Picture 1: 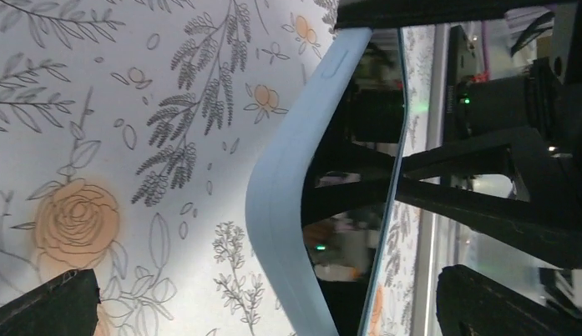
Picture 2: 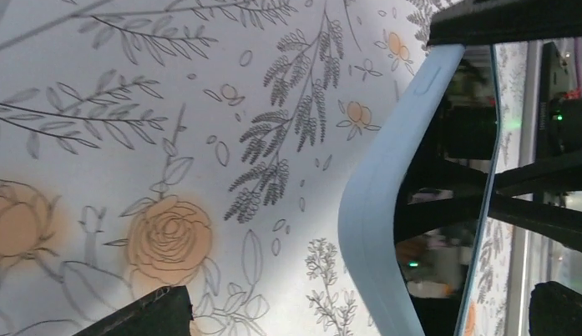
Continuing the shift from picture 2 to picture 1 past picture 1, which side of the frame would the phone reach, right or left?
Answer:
Left
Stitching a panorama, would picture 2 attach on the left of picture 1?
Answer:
Yes
